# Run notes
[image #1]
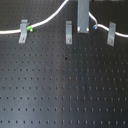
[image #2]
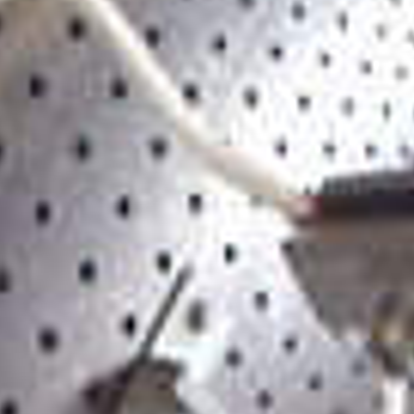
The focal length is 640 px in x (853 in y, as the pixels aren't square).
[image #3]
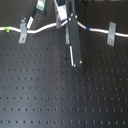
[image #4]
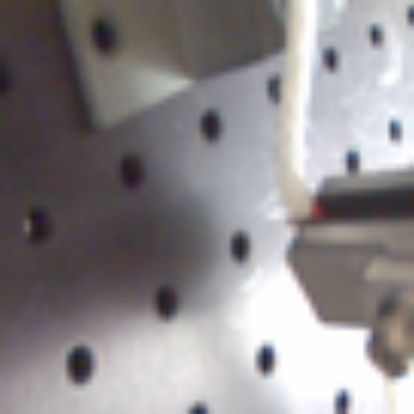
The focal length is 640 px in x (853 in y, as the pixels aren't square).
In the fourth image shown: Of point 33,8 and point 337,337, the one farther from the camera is point 337,337.
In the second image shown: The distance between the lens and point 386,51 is 358 mm.
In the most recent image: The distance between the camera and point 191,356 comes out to 153 mm.
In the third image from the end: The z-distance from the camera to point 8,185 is 217 mm.
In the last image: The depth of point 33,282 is 129 mm.
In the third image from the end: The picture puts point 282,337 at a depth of 297 mm.
